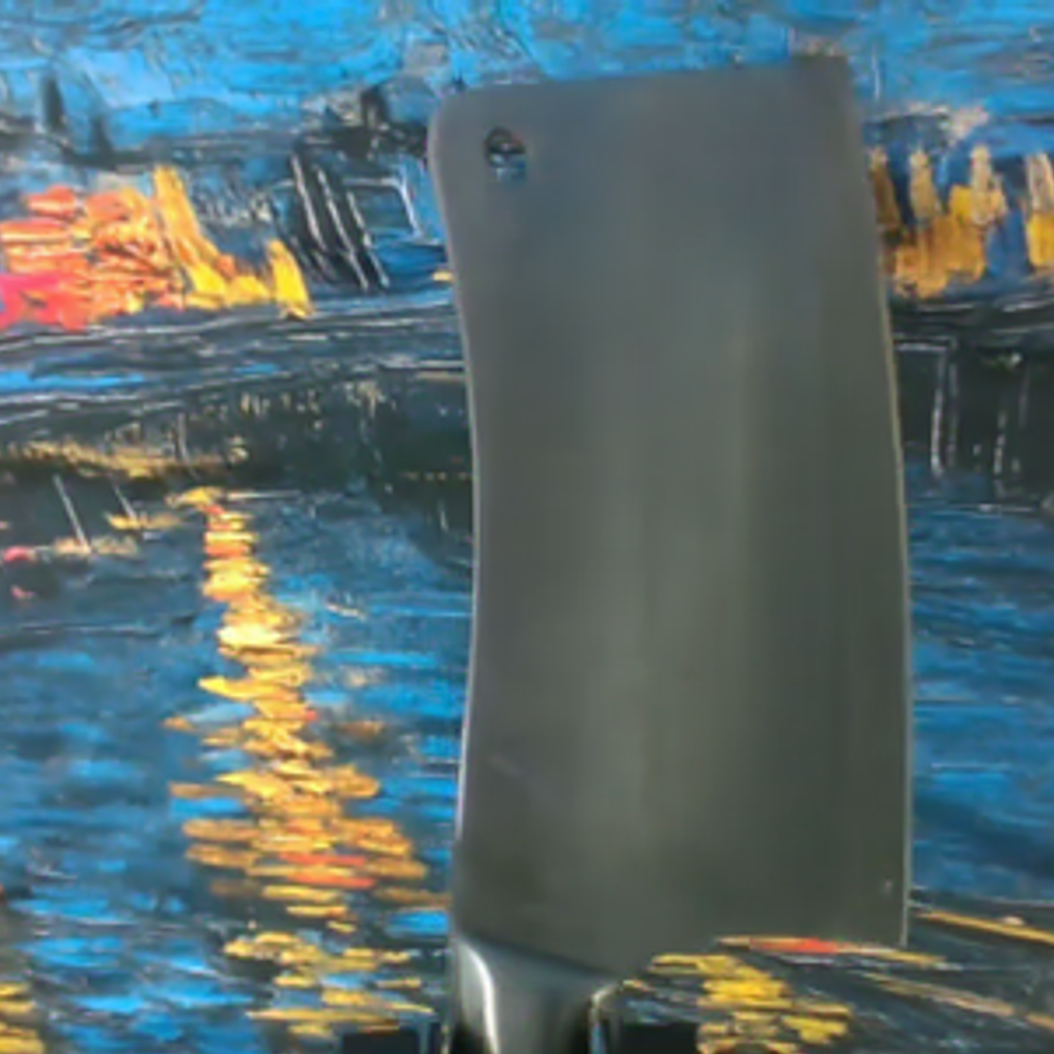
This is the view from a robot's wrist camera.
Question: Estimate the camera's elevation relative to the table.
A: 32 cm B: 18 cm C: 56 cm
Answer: A

